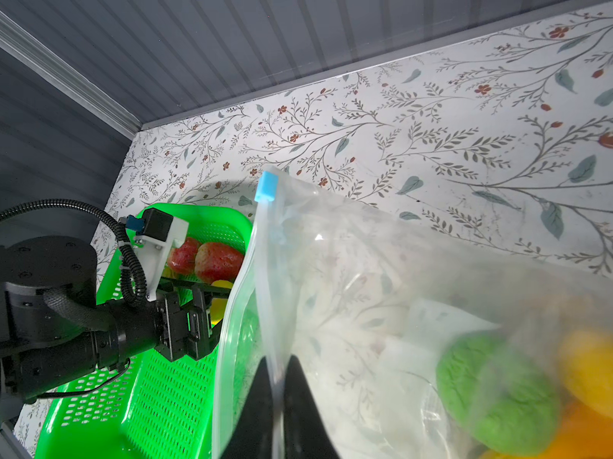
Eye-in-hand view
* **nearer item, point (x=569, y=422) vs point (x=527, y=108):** point (x=569, y=422)
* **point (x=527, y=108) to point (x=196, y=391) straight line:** 52.2 centimeters
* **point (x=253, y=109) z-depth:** 51.2 centimeters
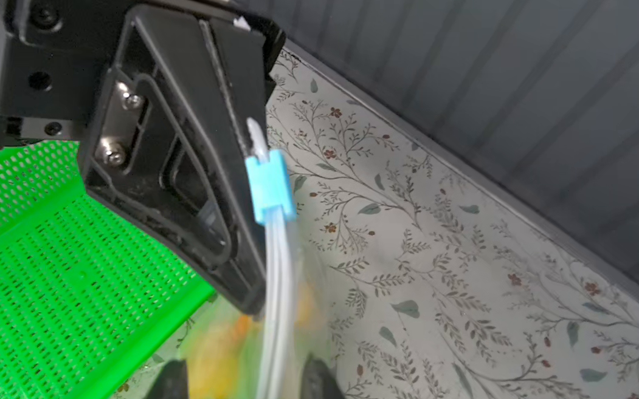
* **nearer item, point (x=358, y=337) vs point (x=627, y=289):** point (x=358, y=337)
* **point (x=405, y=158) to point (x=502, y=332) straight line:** 22.6 centimeters
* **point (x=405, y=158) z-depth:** 60.7 centimeters
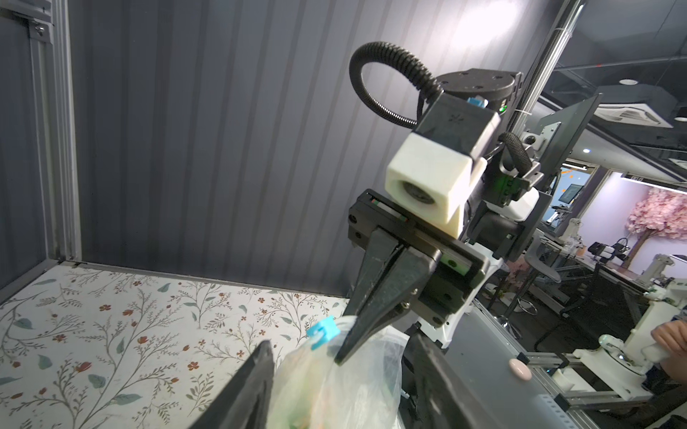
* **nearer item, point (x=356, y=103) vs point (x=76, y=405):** point (x=76, y=405)
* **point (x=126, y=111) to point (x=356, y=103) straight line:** 48.8 centimeters
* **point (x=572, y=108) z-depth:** 58.9 centimeters
